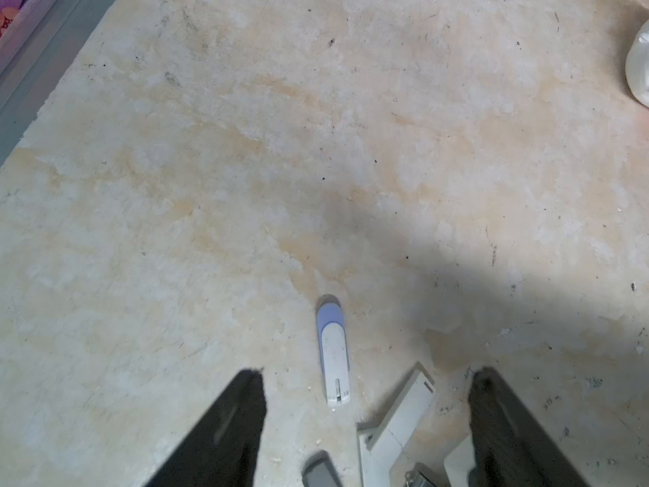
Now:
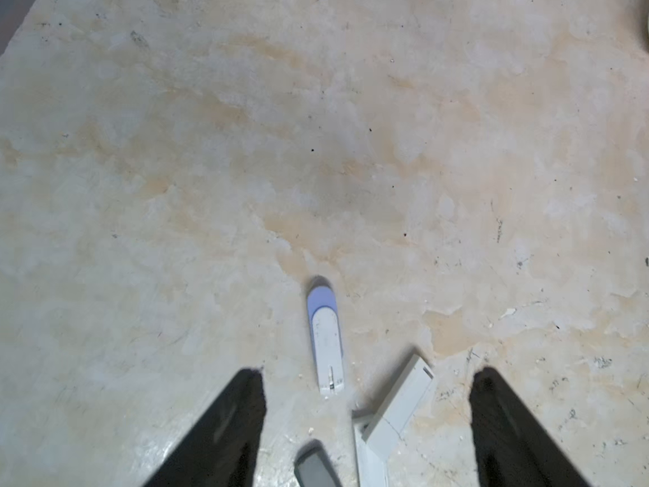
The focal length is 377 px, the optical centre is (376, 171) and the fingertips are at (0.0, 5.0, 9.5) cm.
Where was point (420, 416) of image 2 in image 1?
[421, 430]
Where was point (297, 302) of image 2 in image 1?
[307, 318]
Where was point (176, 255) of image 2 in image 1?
[198, 271]
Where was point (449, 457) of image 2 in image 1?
[448, 471]
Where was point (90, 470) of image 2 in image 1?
[112, 473]
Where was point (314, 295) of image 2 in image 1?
[323, 311]
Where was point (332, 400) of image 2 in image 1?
[338, 413]
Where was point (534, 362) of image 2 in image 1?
[529, 381]
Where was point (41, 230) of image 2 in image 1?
[78, 247]
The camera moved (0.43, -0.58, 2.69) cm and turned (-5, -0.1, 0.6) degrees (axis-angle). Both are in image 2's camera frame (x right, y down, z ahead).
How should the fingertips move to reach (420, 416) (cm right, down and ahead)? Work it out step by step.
In image 1: (421, 430)
Lens distortion: small
Corrected for the turn = (421, 430) rotated by (5, 0.1, -0.6) degrees = (422, 384)
Shift in y = 384 - 416 = -32 px
Pixels from centre = 384 - 171 = 213 px
Depth = (focal length * move down - pixels from centre * move ahead) / shift = (377 * (-0.58) - 213 * 2.69) / (-32) = (-218.66 - 572.97) / (-32) = -791.63 / (-32) = 24.7 cm
Right of the camera ~ 2.9 cm
Down from the camera ~ 14.9 cm
Offset = (right, down, depth) - fingertips = (2.9, 14.9, 24.7) - (0.0, 5.0, 9.5) = (2.9, 9.9, 15.2) cm
Is that point where the fingertips would close? no
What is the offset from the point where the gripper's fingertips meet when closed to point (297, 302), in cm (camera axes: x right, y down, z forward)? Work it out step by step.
In image 1: (307, 318)
Lens distortion: small, but non-square pixels can throw off triangulation
Depth by eye ~ 23.9 cm
Right of the camera ~ -5.0 cm
Down from the camera ~ 7.7 cm
Offset = (right, down, depth) - fingertips = (-5.0, 7.7, 23.9) - (0.0, 5.0, 9.5) = (-5.0, 2.7, 14.4) cm
Is that point where the fingertips would close? no
